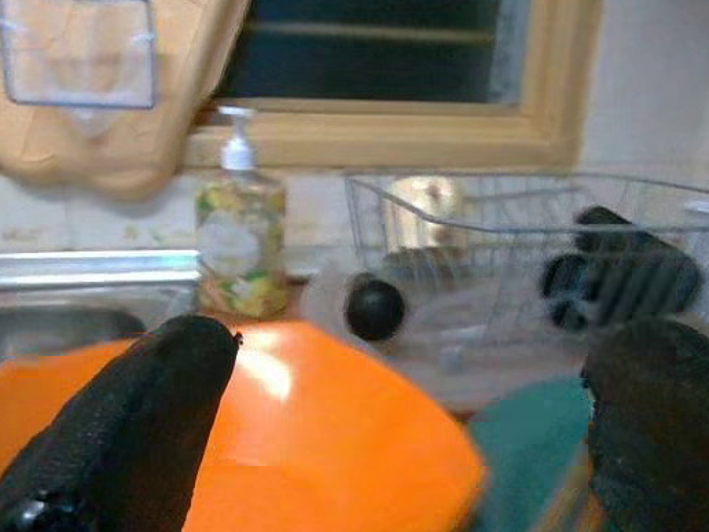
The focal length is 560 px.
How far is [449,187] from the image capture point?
0.510 metres

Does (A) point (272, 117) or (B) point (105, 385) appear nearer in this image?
(B) point (105, 385)

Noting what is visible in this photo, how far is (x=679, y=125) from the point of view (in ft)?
2.233

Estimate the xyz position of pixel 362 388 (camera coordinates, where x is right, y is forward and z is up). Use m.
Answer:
(0.004, 0.281, -0.063)

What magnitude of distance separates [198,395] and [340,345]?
0.221 metres

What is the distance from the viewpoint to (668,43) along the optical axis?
650mm

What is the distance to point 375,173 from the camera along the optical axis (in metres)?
0.640

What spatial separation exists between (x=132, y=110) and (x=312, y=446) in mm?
427

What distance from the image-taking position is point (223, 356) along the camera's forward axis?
95 mm

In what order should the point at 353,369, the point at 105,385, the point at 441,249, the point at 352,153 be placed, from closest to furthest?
the point at 105,385 < the point at 353,369 < the point at 441,249 < the point at 352,153

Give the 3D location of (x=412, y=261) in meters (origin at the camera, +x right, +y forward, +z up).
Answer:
(0.056, 0.530, 0.004)

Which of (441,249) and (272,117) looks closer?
(441,249)

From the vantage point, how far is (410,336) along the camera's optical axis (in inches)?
16.28

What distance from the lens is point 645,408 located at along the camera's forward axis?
0.258 ft

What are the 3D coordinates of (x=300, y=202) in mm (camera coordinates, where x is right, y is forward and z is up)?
(-61, 629, 71)

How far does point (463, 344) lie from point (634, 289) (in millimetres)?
146

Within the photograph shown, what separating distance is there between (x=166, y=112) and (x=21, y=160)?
0.497 ft

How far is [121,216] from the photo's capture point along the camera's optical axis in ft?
1.997

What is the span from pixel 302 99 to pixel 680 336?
2.108 ft

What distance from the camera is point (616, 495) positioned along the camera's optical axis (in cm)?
8.5

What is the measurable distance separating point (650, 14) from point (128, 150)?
23.80 inches

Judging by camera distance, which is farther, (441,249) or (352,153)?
(352,153)

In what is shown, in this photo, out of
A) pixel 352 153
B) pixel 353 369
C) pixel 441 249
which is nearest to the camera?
pixel 353 369
